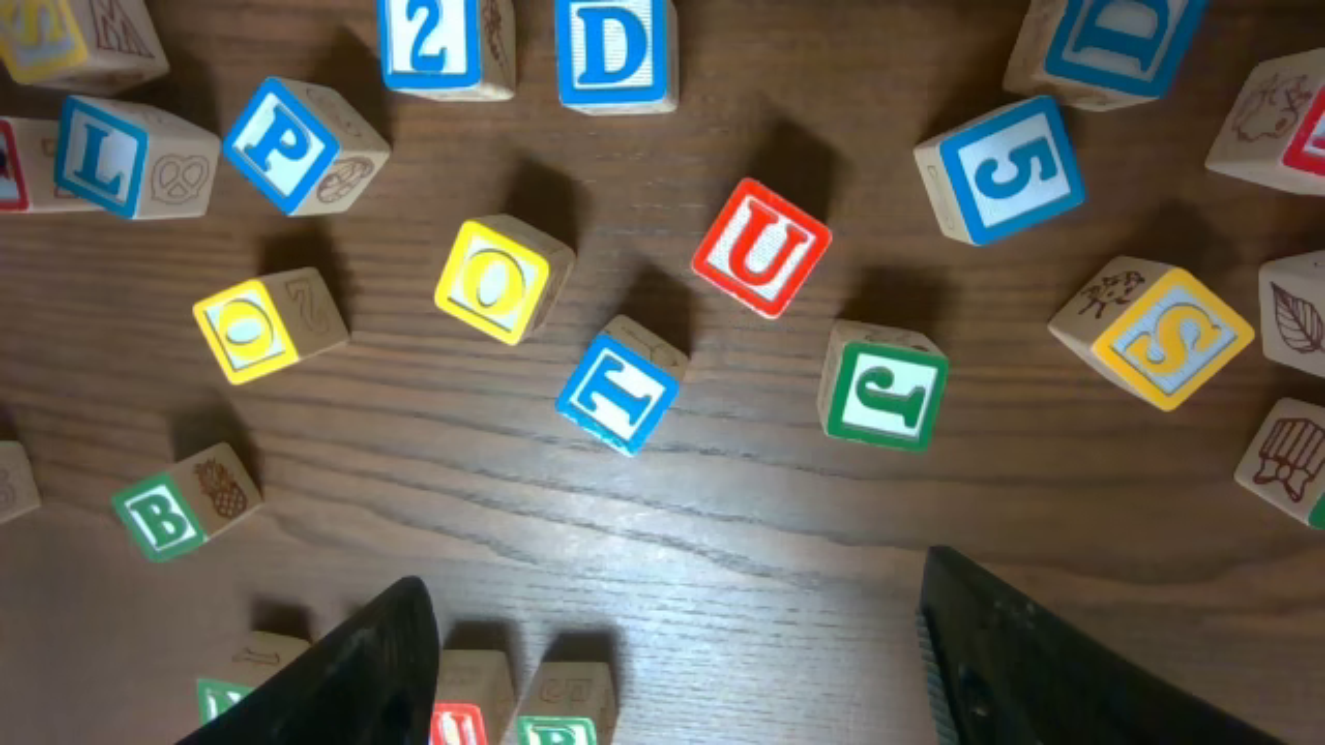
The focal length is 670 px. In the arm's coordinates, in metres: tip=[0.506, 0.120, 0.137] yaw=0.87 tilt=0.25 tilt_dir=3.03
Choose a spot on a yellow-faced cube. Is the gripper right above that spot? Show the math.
Yellow-faced cube: at (1143, 323)
Going straight down, the gripper lands at: (716, 381)
Offset right in the image: about 0.116 m
Offset up in the image: about 0.028 m
Image right, in the arm's axes = (cos(yaw), sin(yaw)) = (cos(0.87), sin(0.87)) = (0.645, 0.764)
Image up, in the arm's axes = (-sin(yaw), cos(yaw)) = (-0.764, 0.645)
Move = offset right * image right + offset up * image up = 0.116 * (0.645, 0.764) + 0.028 * (-0.764, 0.645) = (0.053, 0.107) m
New position = tip + move = (0.506, 0.120) + (0.053, 0.107) = (0.559, 0.227) m
Length of the move = sqrt(0.053^2 + 0.107^2) = 0.119 m
Lined up (within 0.02 m)? 0.119 >= 0.02, so no
